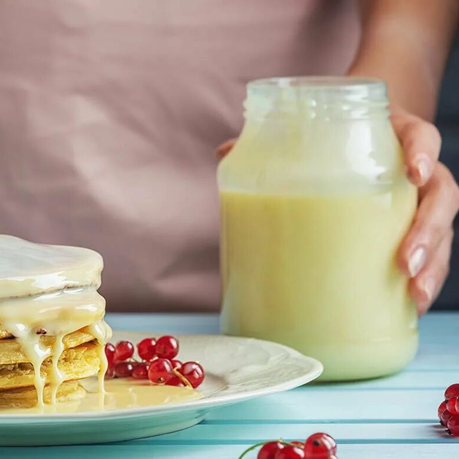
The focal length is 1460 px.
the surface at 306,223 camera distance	697 millimetres
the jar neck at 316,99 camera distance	701 millimetres
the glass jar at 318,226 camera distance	696 millimetres
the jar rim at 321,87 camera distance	700 millimetres
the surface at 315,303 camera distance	704 millimetres
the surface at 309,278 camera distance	703 millimetres
